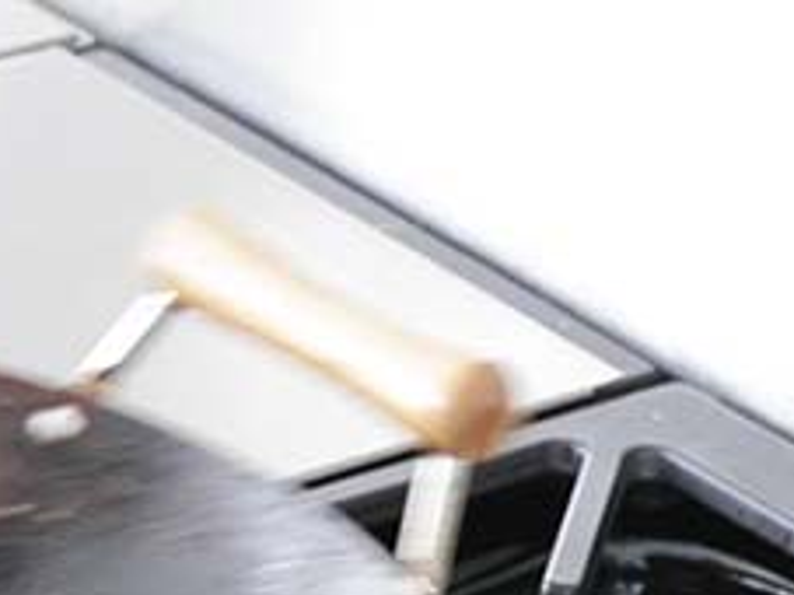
the wooden wok handle near (334, 337) observed depth (feet)	5
